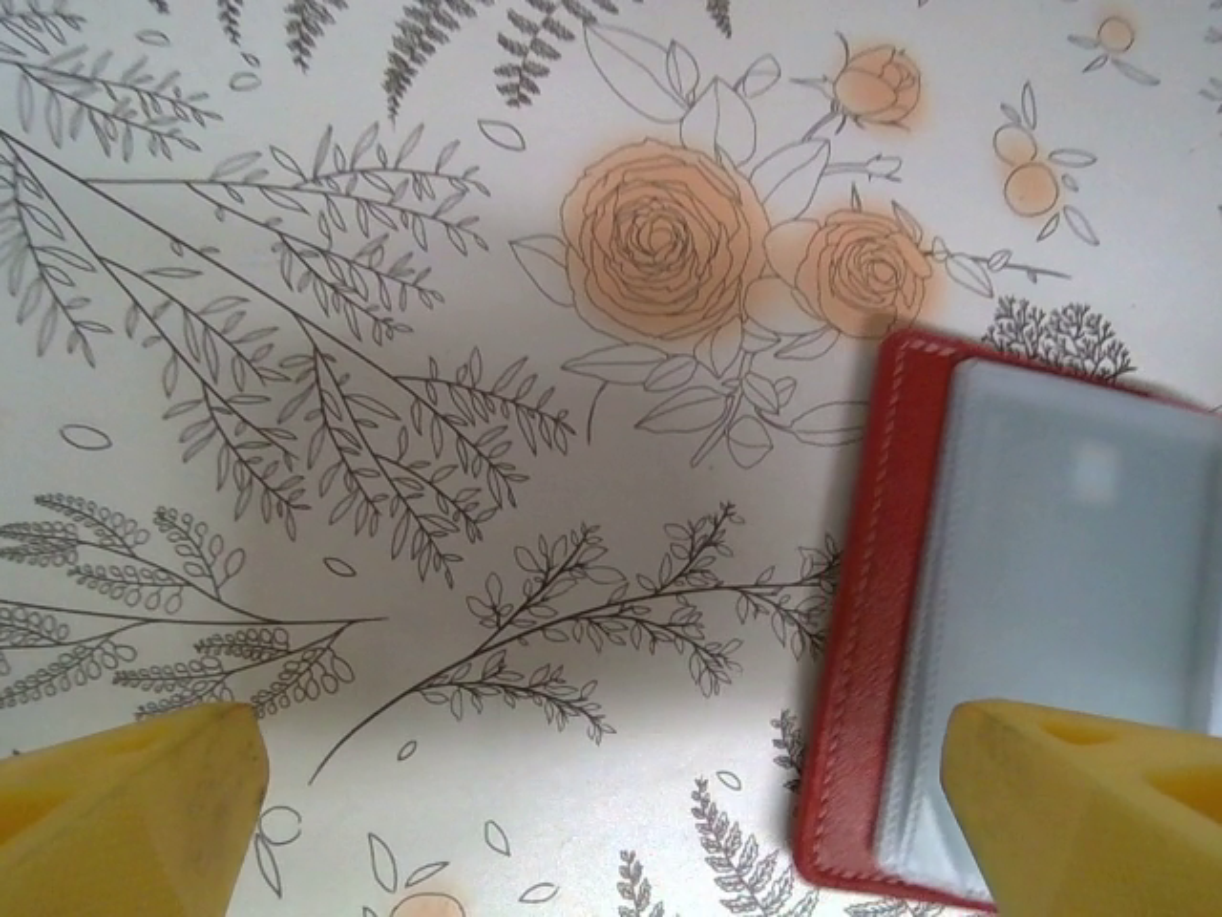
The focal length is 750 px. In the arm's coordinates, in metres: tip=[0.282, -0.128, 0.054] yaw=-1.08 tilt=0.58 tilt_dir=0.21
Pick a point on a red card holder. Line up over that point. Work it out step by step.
Red card holder: at (863, 667)
Spot straight below the gripper: (589, 674)
Offset right in the picture ≈ 0.049 m
Offset up in the picture ≈ 0.000 m
Picture right, in the arm's axes = (cos(yaw), sin(yaw)) = (cos(-1.08), sin(-1.08)) = (0.471, -0.882)
Picture up, in the arm's axes = (-sin(yaw), cos(yaw)) = (0.882, 0.471)
Move = offset right × picture right + offset up × picture up = 0.049 × (0.471, -0.882) + 0.000 × (0.882, 0.471) = (0.023, -0.043) m
Target = tip + move = (0.282, -0.128) + (0.023, -0.043) = (0.305, -0.171) m
Distance to move = √(0.023² + (-0.043)²) = 0.049 m
Lined up to begin with (within 0.02 m)? 0.049 ≥ 0.02, so no
